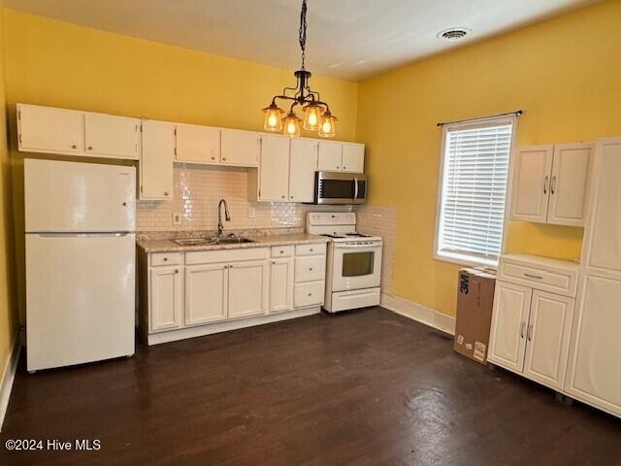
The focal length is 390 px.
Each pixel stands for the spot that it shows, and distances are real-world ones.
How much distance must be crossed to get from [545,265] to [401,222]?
1.96 meters

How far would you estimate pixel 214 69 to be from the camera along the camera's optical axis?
4.29 metres

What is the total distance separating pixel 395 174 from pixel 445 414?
2924 mm

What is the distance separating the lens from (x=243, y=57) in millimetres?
4363

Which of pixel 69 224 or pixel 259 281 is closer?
pixel 69 224

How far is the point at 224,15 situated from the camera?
3.29m

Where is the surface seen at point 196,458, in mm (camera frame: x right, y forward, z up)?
(-634, 2164, -1254)

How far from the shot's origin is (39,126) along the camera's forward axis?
10.5 ft

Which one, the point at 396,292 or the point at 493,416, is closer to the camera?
the point at 493,416

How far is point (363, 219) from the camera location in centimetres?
533

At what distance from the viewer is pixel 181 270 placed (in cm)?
366

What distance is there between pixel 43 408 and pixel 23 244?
1.65 metres

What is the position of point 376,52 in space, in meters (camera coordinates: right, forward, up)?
(0.71, 4.14, 1.91)

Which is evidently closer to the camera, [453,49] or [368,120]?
[453,49]

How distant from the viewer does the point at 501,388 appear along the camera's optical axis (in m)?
3.06

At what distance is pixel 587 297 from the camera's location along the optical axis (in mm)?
2740

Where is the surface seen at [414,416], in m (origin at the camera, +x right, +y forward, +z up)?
(0.71, 2.64, -1.24)

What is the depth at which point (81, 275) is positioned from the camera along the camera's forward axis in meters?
3.08

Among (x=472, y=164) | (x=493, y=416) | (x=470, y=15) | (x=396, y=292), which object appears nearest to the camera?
(x=493, y=416)

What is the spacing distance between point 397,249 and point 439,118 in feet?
5.25

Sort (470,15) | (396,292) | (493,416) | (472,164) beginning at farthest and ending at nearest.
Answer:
(396,292) > (472,164) > (470,15) > (493,416)

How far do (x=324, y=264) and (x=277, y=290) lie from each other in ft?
2.22

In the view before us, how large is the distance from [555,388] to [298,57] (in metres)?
3.93
